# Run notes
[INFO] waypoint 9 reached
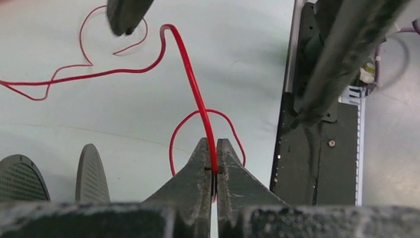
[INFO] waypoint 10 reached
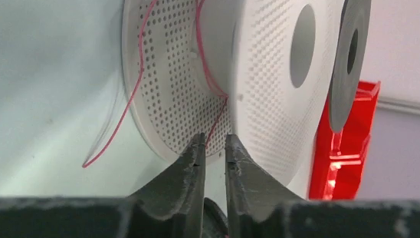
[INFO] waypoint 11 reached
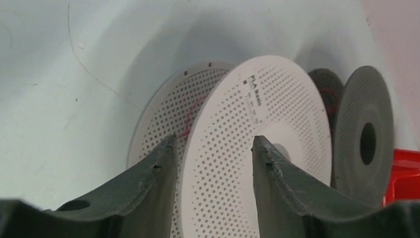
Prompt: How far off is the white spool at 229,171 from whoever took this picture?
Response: 23.3 cm.

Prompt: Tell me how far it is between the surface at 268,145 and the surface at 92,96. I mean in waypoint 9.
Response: 24.7 cm.

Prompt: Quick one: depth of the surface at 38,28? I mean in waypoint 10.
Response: 12.8 cm.

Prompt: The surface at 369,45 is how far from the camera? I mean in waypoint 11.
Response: 57.9 cm.

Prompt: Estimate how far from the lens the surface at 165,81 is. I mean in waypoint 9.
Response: 46.4 cm.

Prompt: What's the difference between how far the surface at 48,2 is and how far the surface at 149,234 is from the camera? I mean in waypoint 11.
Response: 11.6 cm.

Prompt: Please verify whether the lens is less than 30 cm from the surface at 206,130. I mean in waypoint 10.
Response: Yes.

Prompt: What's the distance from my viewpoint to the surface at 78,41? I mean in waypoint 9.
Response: 45.9 cm.

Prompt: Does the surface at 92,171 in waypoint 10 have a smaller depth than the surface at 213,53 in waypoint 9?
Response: Yes.

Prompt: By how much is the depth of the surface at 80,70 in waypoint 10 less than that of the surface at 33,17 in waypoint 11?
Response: 5.1 cm.

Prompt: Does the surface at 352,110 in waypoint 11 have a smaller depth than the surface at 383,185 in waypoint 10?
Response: Yes.

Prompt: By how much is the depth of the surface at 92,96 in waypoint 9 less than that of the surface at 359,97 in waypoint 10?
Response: 12.1 cm.

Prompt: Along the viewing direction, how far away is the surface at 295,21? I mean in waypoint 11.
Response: 40.4 cm.

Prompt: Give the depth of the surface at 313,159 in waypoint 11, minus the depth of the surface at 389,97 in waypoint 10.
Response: -59.5 cm.

